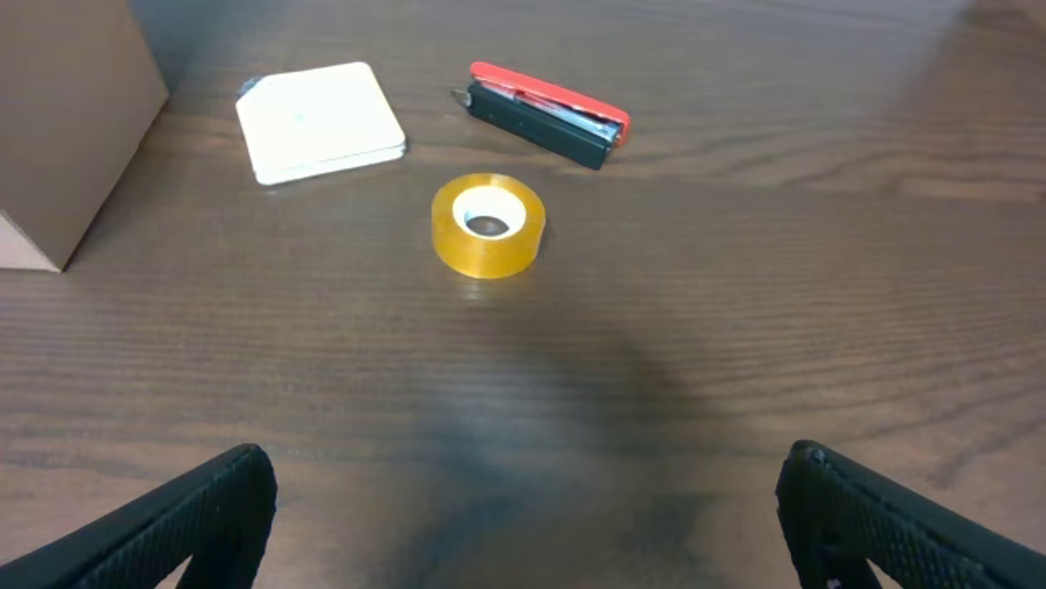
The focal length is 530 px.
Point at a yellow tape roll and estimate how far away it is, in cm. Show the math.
Position in the image: (487, 211)
Edges: (432, 225), (543, 225)
Size in the image = 543 - 432 = 111 px
Real size ~ 5.2 cm
Depth = focal length * real size / size in the image = 530 * 5.2 / 111 = 24.8 cm
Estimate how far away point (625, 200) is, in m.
0.298
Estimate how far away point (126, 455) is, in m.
0.191
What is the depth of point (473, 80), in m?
0.322
